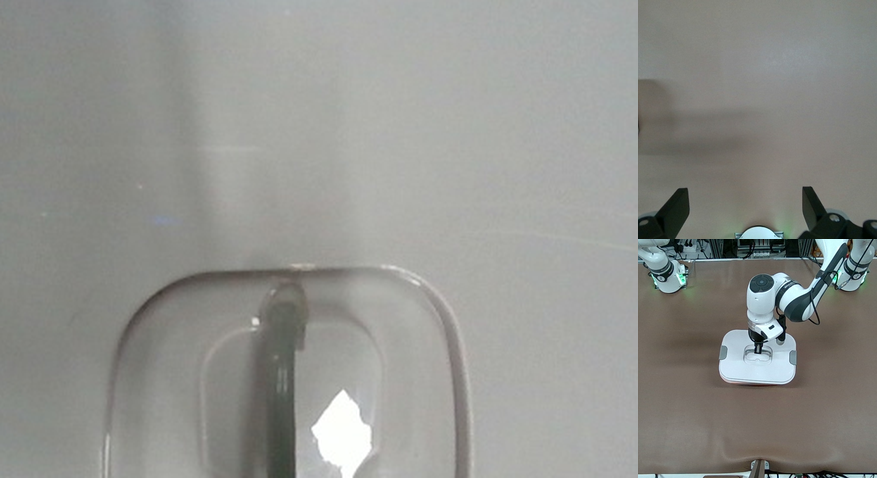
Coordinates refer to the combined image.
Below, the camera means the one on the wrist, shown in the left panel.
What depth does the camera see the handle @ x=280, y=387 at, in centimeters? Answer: about 17.4 cm
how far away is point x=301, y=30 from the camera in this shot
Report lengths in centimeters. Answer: about 17.9 cm
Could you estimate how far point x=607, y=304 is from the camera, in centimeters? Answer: about 20.3 cm
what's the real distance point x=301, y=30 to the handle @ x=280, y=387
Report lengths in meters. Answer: about 0.093 m
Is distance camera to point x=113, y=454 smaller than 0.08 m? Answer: no
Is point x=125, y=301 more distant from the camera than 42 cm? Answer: no
